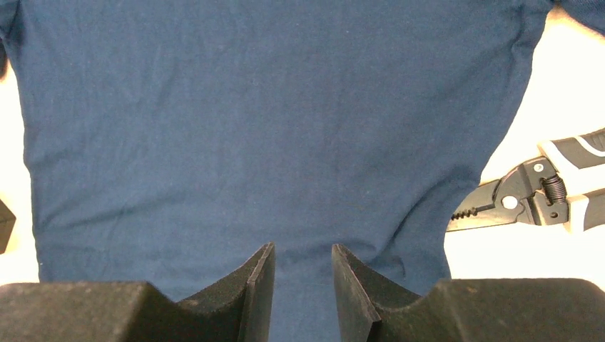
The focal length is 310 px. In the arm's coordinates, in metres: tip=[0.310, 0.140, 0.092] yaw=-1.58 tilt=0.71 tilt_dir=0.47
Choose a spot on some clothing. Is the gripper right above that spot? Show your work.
Clothing: pixel (245, 124)
Going straight down, the gripper lands at: (344, 212)
Offset right in the image ≈ -0.079 m
Offset up in the image ≈ 0.063 m
Image right, in the arm's axes = (cos(yaw), sin(yaw)) = (cos(-1.58), sin(-1.58)) = (-0.009, -1.000)
Image up, in the arm's axes = (-sin(yaw), cos(yaw)) = (1.000, -0.009)
Move = offset right × image right + offset up × image up = -0.079 × (-0.009, -1.000) + 0.063 × (1.000, -0.009) = (0.064, 0.078) m
Goal = tip + move = (0.310, 0.140) + (0.064, 0.078) = (0.374, 0.218) m
Length of the move = √(0.064² + 0.078²) = 0.101 m
Lined up (within 0.02 m)? 0.101 ≥ 0.02, so no
